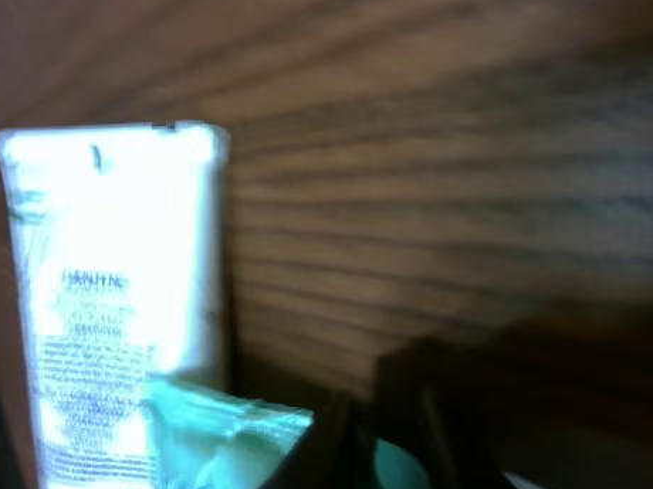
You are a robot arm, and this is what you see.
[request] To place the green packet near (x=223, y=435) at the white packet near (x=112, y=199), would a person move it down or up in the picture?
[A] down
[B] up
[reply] B
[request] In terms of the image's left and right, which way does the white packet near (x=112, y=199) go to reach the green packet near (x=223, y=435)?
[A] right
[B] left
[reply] A
